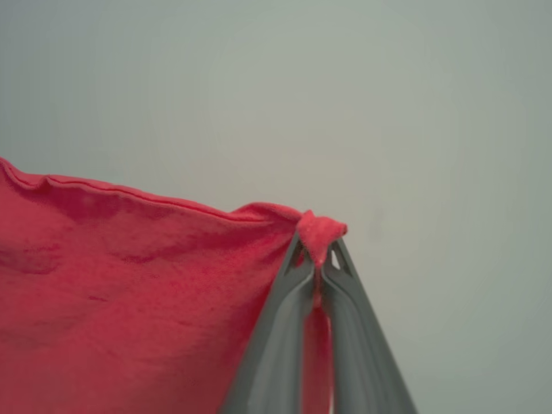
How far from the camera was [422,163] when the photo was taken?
36.2cm

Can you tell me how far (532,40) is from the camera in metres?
0.327

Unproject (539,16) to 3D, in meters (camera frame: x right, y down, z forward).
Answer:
(0.346, -0.253, 0.321)

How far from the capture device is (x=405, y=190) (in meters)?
0.375

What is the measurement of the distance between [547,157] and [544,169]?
17 millimetres

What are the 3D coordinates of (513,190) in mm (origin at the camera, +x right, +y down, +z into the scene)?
(320, -23, 346)

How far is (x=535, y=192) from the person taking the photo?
1.134 feet

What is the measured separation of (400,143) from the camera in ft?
1.224

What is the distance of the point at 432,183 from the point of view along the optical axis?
35.9 centimetres

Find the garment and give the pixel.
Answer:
[83,298]

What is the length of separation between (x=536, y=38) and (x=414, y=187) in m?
0.255

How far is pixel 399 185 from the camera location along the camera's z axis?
378 millimetres

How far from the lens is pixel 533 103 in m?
0.355
